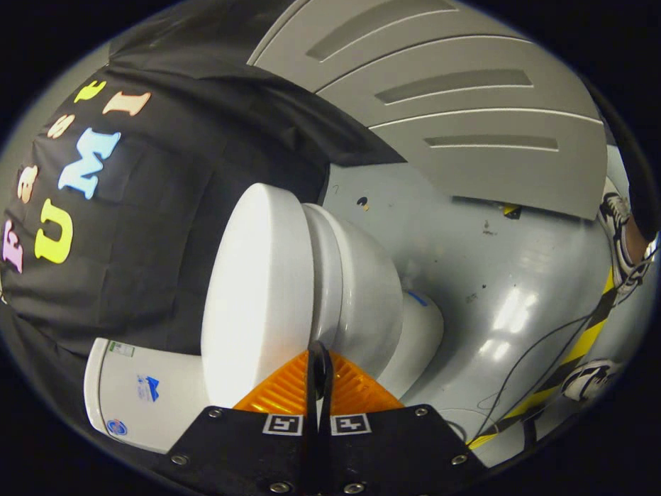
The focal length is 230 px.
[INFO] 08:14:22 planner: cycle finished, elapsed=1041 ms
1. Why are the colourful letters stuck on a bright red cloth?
The cloth is black, not red.
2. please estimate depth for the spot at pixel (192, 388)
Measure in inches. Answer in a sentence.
The spot at pixel (192, 388) sits 11.3 inches from the camera.
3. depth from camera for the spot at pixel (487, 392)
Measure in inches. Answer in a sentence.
The spot at pixel (487, 392) is at a depth of 11.3 inches.
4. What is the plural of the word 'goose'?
Geese
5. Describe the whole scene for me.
A fisheye view shows a white toilet in front of a dark cloth with colourful letters stuck on it. A gripper with orange fingers is at the bottom, and grey panels are at the top. A person's shoes and some yellow and black striped tape can be seen on the right.
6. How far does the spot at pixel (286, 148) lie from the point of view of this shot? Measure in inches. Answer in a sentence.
The distance from the camera to the spot at pixel (286, 148) is 38.0 inches.
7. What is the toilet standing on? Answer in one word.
Floor
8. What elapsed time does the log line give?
1041 ms
